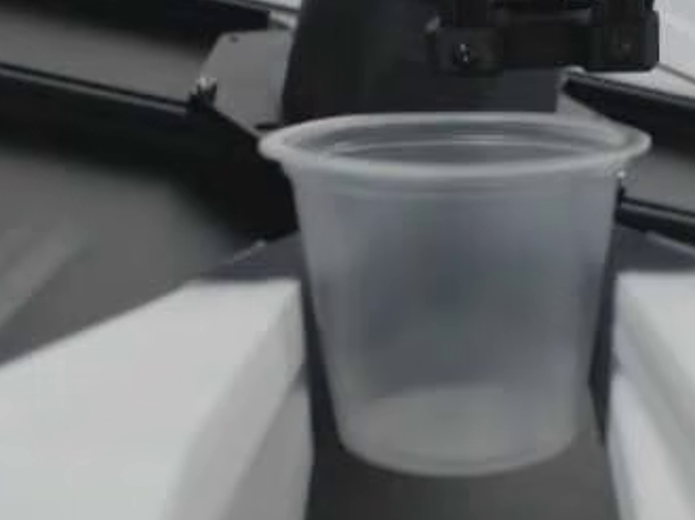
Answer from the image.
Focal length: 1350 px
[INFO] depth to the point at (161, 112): 58 cm
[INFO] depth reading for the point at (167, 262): 50 cm
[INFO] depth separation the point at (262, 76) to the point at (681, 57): 23 cm
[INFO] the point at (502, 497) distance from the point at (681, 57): 50 cm
